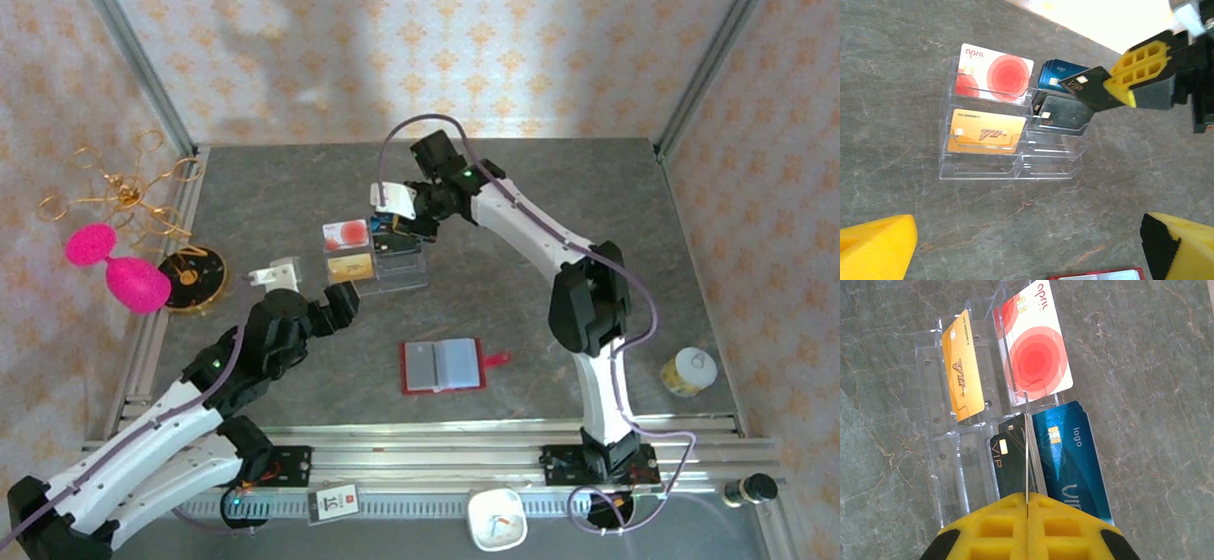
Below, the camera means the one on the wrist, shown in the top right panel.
| the black card at pixel column 1084, row 88 lateral position vs fingertips | right: 6 cm |
| Wrist-cam up/down from the tool axis toward the black card at pixel column 1084, row 88 | up |
